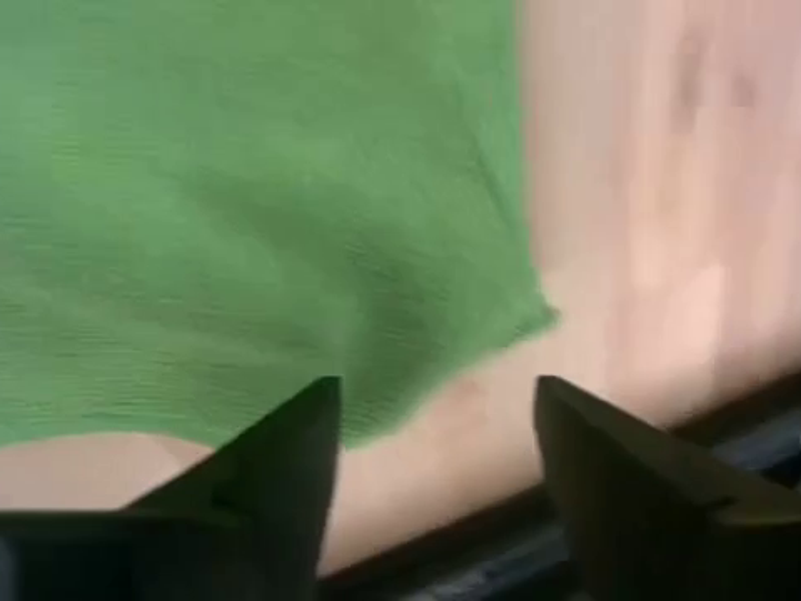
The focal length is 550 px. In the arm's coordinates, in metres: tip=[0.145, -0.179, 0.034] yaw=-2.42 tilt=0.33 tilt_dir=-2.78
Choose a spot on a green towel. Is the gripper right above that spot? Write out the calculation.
Green towel: at (192, 184)
Going straight down, the gripper lands at: (390, 300)
Offset right in the picture ≈ -0.045 m
Offset up in the picture ≈ 0.035 m
Picture right, in the arm's axes = (cos(yaw), sin(yaw)) = (cos(-2.42), sin(-2.42)) = (-0.751, -0.661)
Picture up, in the arm's axes = (-sin(yaw), cos(yaw)) = (0.661, -0.751)
Move = offset right × picture right + offset up × picture up = -0.045 × (-0.751, -0.661) + 0.035 × (0.661, -0.751) = (0.057, 0.003) m
Target = tip + move = (0.145, -0.179) + (0.057, 0.003) = (0.202, -0.176) m
Length of the move = √(0.057² + 0.003²) = 0.057 m
Lined up (within 0.02 m)? 0.057 ≥ 0.02, so no
